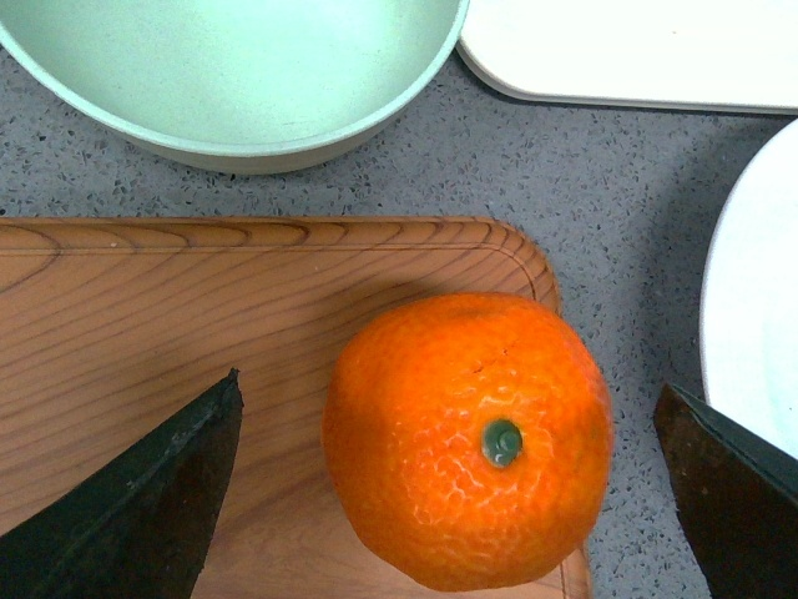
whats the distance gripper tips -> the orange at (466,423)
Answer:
0.7 centimeters
